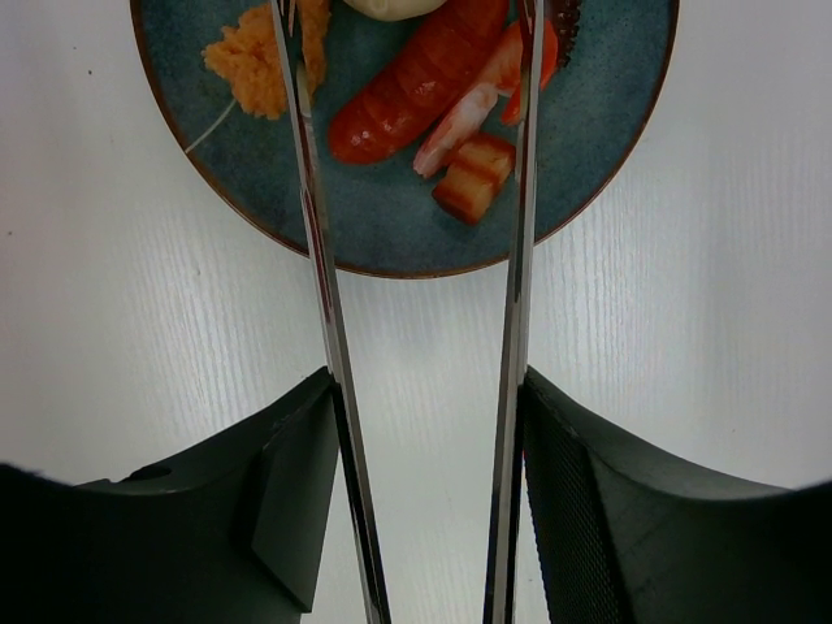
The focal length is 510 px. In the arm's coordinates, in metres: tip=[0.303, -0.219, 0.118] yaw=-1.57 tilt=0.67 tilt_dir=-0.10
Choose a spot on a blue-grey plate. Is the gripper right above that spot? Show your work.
Blue-grey plate: at (391, 230)
Going straight down, the gripper lands at: (413, 309)
Error right in the image ≈ -0.010 m
Error up in the image ≈ 0.039 m
Image right, in the arm's axes = (cos(yaw), sin(yaw)) = (cos(-1.57), sin(-1.57)) = (0.001, -1.000)
Image up, in the arm's axes = (-sin(yaw), cos(yaw)) = (1.000, 0.001)
Move = error right × image right + error up × image up = -0.010 × (0.001, -1.000) + 0.039 × (1.000, 0.001) = (0.039, 0.010) m
New position = tip + move = (0.303, -0.219) + (0.039, 0.010) = (0.342, -0.209) m
Distance to move = √(0.039² + 0.010²) = 0.040 m
Lined up (within 0.02 m)? 0.040 ≥ 0.02, so no
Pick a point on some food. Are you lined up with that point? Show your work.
Food: at (414, 90)
Going straight down, the gripper lands at: (413, 309)
Error right in the image ≈ 0.000 m
Error up in the image ≈ 0.093 m
Image right, in the arm's axes = (cos(yaw), sin(yaw)) = (cos(-1.57), sin(-1.57)) = (0.001, -1.000)
Image up, in the arm's axes = (-sin(yaw), cos(yaw)) = (1.000, 0.001)
Move = error right × image right + error up × image up = 0.000 × (0.001, -1.000) + 0.093 × (1.000, 0.001) = (0.093, 0.000) m
New position = tip + move = (0.303, -0.219) + (0.093, 0.000) = (0.396, -0.219) m
Distance to move = √(0.093² + 0.000²) = 0.093 m
Lined up (within 0.02 m)? 0.093 ≥ 0.02, so no
